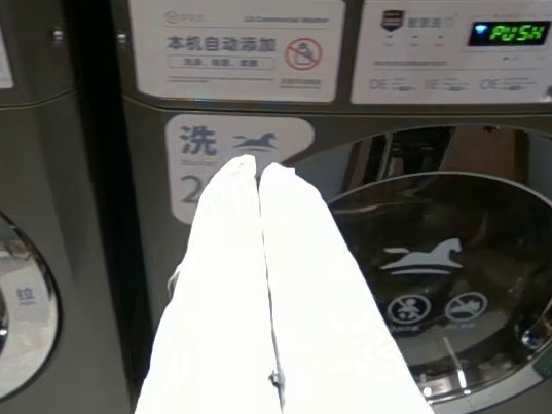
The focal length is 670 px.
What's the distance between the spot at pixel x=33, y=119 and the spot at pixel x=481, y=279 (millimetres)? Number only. 594
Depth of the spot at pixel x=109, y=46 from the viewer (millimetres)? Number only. 728
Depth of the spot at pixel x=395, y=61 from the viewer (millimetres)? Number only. 661
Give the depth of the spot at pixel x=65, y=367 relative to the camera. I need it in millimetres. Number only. 1006
